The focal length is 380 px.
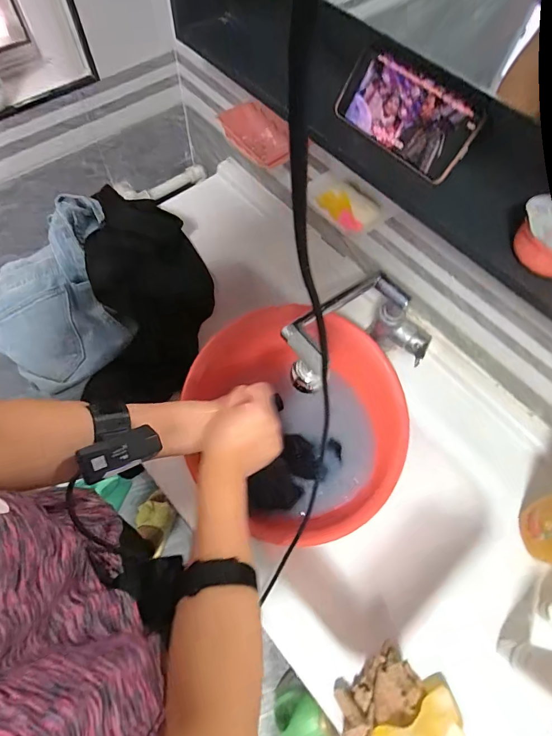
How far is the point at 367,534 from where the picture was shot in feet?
2.008

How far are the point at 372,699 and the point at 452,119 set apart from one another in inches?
25.64

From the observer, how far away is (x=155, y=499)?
125.4cm

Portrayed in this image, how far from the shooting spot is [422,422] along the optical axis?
0.657 meters

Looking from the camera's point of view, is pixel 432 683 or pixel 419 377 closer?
pixel 432 683

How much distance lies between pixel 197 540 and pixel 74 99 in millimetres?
818

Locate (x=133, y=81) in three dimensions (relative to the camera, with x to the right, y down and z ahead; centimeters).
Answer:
(-28.9, -58.2, 78.1)

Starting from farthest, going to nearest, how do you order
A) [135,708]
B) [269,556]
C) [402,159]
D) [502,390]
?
[502,390] → [269,556] → [402,159] → [135,708]

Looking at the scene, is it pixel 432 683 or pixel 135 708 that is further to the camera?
pixel 432 683

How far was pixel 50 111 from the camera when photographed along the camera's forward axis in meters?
0.704

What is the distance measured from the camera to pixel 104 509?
43.7cm

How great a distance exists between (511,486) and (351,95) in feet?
1.882

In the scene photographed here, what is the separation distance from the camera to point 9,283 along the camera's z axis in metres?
0.648

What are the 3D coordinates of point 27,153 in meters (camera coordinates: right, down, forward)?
(-0.467, -0.404, 0.722)

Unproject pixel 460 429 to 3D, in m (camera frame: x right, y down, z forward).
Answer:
(0.301, 0.100, 0.627)

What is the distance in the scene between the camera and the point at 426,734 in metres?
0.422

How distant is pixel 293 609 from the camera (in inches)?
19.18

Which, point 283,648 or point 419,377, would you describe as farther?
point 419,377

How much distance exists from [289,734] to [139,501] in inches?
29.98

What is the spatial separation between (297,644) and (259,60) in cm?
88.4

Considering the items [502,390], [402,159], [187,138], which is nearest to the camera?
[402,159]

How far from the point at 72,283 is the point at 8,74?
470 mm

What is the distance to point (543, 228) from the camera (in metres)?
0.357
